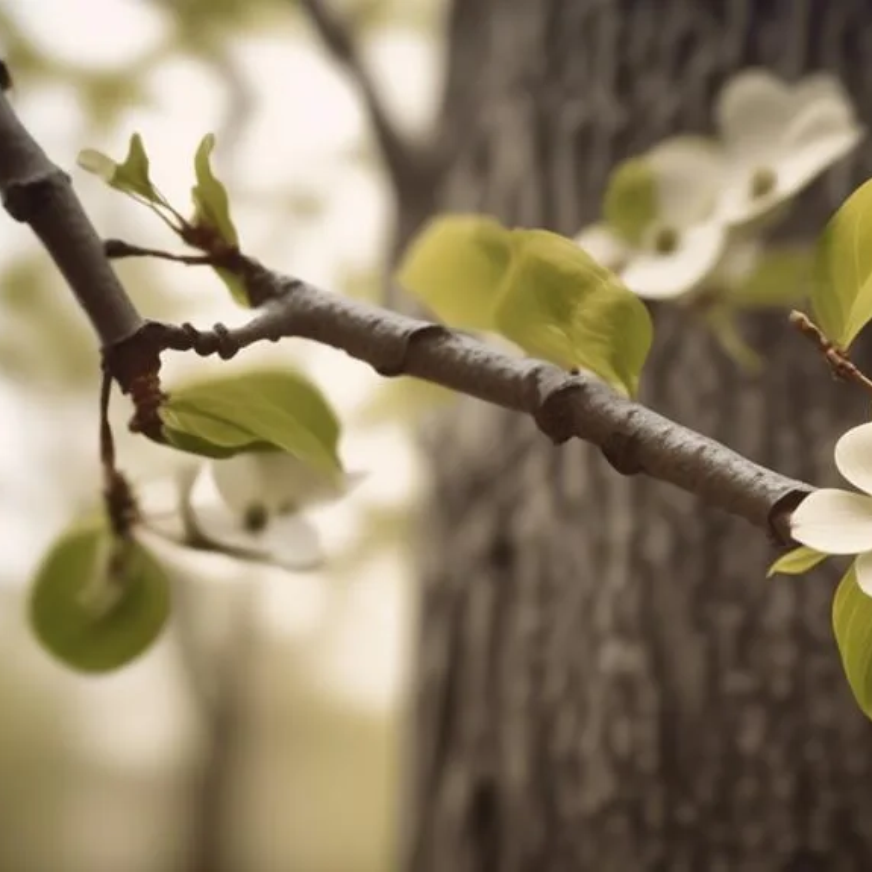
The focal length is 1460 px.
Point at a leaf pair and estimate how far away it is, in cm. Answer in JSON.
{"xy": [531, 294], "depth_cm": 48.8}
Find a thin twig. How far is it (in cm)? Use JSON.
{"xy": [144, 252], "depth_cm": 45.8}
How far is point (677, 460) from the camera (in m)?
0.425
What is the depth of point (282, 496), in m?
0.579
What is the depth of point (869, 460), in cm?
42.1
